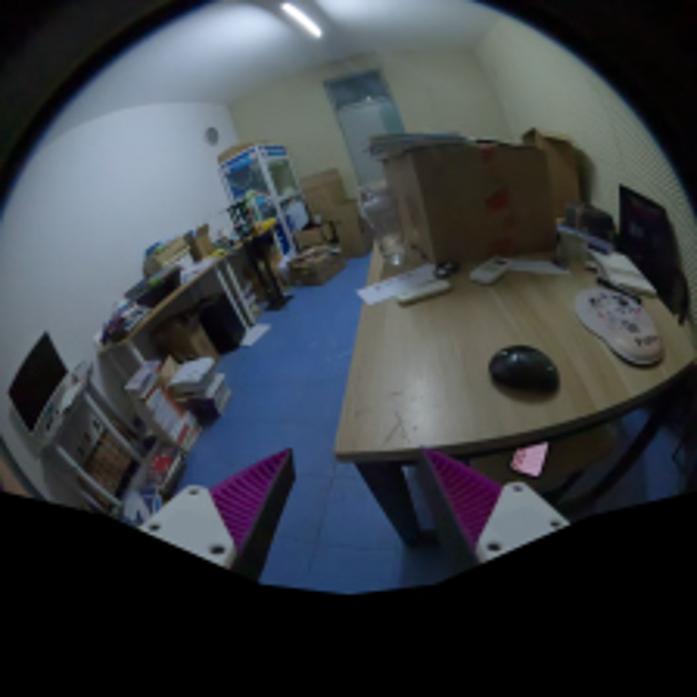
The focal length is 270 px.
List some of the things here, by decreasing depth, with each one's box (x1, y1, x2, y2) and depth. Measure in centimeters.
1. large cardboard box: [327, 202, 373, 258]; 318.1 cm
2. large cardboard box: [302, 168, 348, 218]; 291.2 cm
3. large cardboard box: [289, 246, 345, 286]; 272.7 cm
4. large cardboard box: [152, 314, 218, 364]; 182.7 cm
5. stack of books: [168, 358, 230, 420]; 142.2 cm
6. stack of books: [124, 361, 196, 448]; 120.7 cm
7. white paper sheet: [358, 264, 436, 305]; 63.3 cm
8. white remote control: [395, 280, 451, 305]; 55.7 cm
9. white paper sheet: [507, 258, 569, 274]; 55.7 cm
10. large cardboard box: [383, 143, 557, 264]; 55.2 cm
11. white remote control: [470, 258, 510, 283]; 54.8 cm
12. pink card: [510, 442, 548, 476]; 46.3 cm
13. black computer mouse: [489, 345, 560, 392]; 29.5 cm

